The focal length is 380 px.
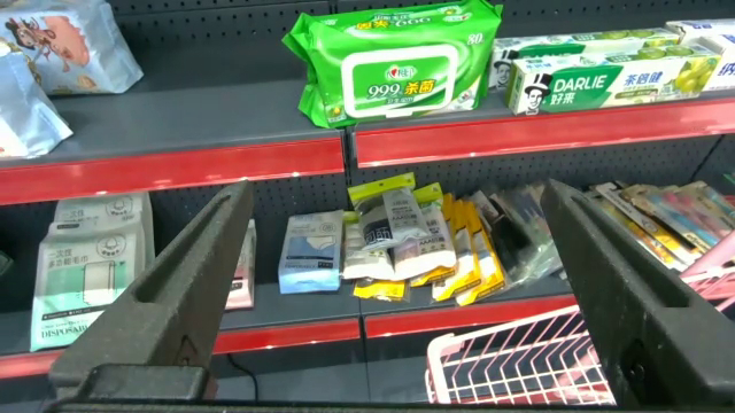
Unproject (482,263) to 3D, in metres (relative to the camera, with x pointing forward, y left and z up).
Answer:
(0.731, -0.220, -0.107)

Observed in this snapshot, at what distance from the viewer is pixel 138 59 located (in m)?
0.586

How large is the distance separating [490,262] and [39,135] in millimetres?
699

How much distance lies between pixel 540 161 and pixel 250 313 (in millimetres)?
712

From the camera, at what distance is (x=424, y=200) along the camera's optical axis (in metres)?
0.851

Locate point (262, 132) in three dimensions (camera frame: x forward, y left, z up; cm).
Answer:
(42.4, 11.9, 8.4)

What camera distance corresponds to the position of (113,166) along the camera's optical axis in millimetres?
411

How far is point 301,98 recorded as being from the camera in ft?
1.587

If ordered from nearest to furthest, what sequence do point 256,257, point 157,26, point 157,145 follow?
point 157,145
point 157,26
point 256,257

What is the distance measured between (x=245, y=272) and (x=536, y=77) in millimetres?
606

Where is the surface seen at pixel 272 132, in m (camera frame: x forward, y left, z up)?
(0.424, 0.107, 0.084)

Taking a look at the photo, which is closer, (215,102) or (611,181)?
(215,102)

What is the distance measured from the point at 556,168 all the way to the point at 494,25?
61.9 centimetres

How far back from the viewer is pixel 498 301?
0.724 m

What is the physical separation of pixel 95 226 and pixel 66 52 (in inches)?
16.26

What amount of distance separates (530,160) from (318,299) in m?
0.564

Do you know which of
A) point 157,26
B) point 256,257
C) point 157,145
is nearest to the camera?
point 157,145

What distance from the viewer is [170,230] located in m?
0.874

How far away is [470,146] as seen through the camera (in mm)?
433

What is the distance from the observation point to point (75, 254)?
72.4cm

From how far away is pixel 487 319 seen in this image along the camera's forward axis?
746 millimetres

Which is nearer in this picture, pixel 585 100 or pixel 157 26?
pixel 585 100

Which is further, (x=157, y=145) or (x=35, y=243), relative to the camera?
(x=35, y=243)
